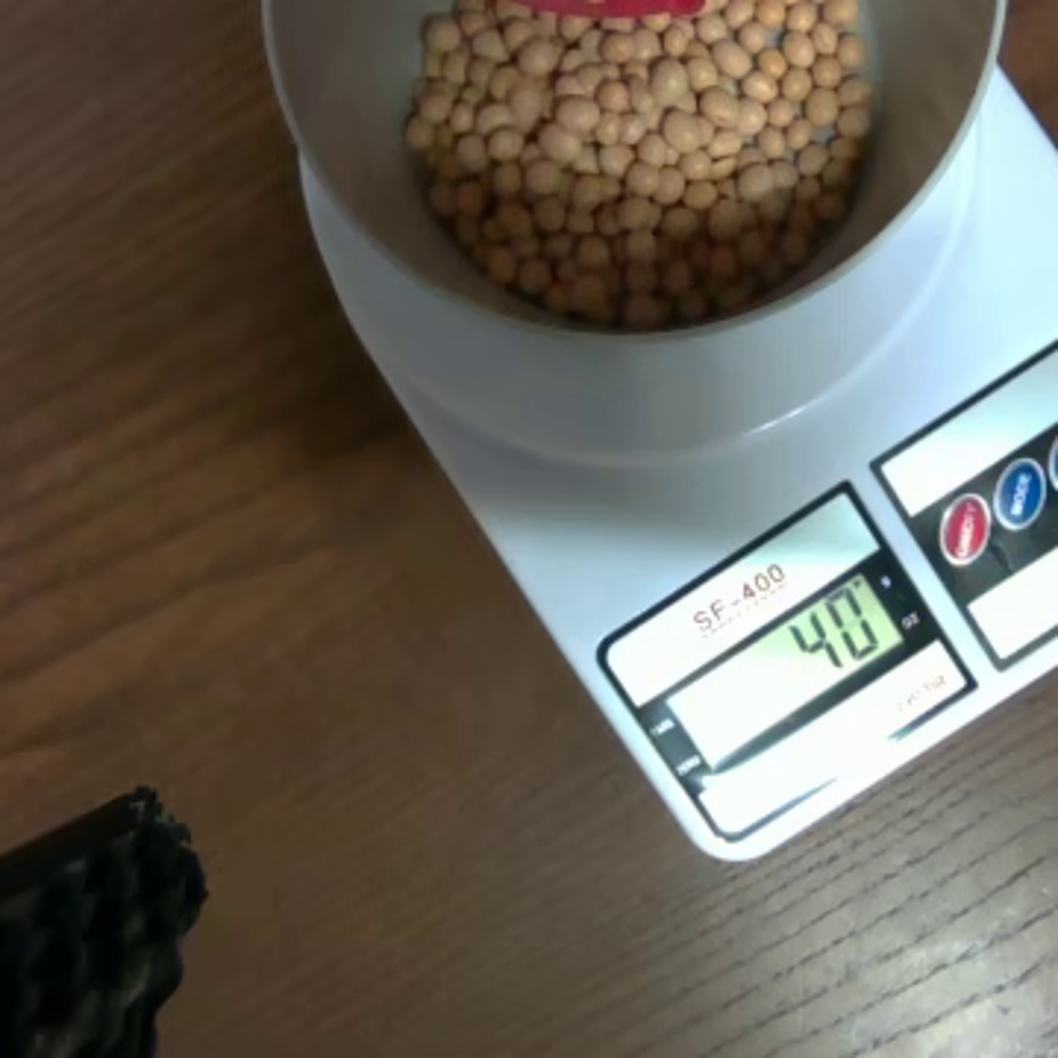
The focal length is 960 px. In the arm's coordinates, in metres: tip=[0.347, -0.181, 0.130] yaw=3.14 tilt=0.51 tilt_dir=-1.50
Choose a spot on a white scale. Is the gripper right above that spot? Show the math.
White scale: pixel (806, 589)
Where the gripper would land: (671, 711)
Offset right in the image ≈ 0.030 m
Offset up in the image ≈ 0.028 m
Image right, in the arm's axes = (cos(yaw), sin(yaw)) = (cos(3.14), sin(3.14)) = (-1.000, 0.002)
Image up, in the arm's axes = (-sin(yaw), cos(yaw)) = (-0.002, -1.000)
Move = offset right × image right + offset up × image up = 0.030 × (-1.000, 0.002) + 0.028 × (-0.002, -1.000) = (-0.030, -0.028) m
Target = tip + move = (0.347, -0.181) + (-0.030, -0.028) = (0.317, -0.209) m
Distance to move = √((-0.030)² + (-0.028)²) = 0.041 m
Lined up (within 0.02 m)? 0.041 ≥ 0.02, so no
